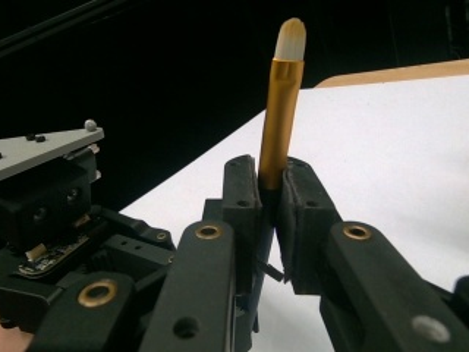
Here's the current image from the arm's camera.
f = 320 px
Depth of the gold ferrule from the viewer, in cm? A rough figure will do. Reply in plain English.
From the look of it, the gold ferrule is 9 cm from the camera.
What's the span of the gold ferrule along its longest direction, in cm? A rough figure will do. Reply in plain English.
The longest measurement of the gold ferrule is around 4 cm.
